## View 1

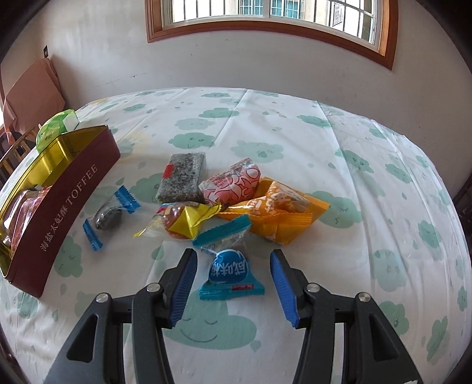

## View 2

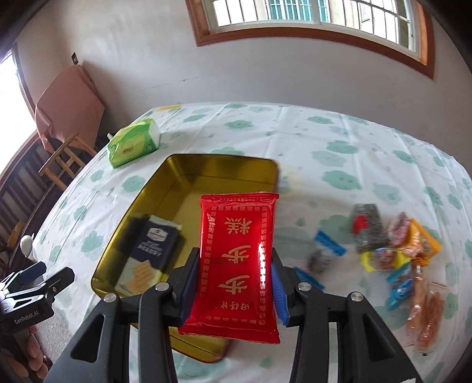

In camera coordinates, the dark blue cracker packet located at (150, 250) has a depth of 207 mm.
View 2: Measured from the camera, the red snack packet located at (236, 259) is 107 mm away.
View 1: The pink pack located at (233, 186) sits 138 mm from the camera.
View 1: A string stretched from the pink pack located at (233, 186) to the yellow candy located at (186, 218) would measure 43 mm.
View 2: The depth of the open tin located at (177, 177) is 300 mm.
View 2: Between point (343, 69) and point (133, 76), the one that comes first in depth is point (343, 69).
